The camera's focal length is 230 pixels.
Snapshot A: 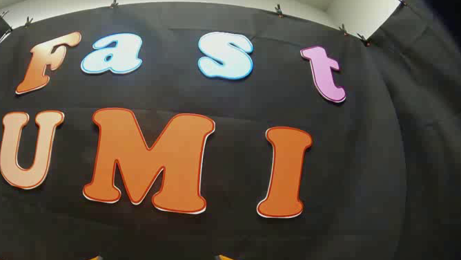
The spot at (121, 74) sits 0.636 m from the camera.
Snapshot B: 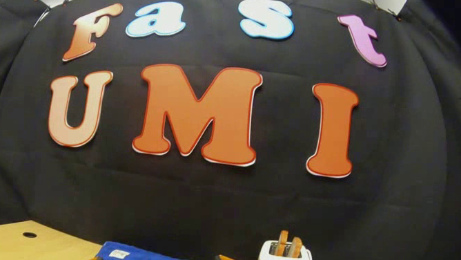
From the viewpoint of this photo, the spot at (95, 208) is 0.556 m away.
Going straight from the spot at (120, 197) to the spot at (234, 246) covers 0.374 m.
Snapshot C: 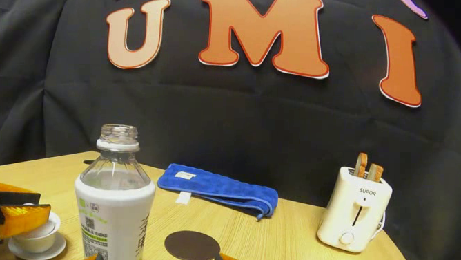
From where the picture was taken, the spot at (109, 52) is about 0.649 m away.
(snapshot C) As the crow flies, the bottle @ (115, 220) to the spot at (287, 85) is 0.541 m.
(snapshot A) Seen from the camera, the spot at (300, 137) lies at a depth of 0.670 m.
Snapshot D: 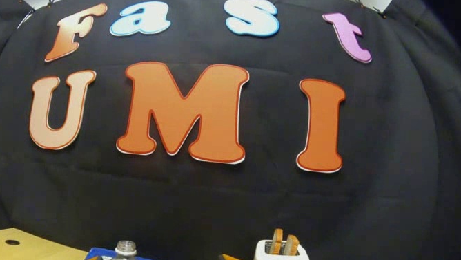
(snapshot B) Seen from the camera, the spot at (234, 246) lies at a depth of 0.537 m.
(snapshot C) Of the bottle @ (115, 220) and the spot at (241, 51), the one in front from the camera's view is the bottle @ (115, 220).
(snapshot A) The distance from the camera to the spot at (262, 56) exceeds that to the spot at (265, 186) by 0.157 m.
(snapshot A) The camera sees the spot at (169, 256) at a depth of 0.492 m.
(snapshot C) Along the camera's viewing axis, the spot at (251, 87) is 0.589 m out.
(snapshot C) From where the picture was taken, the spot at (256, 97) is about 0.590 m away.
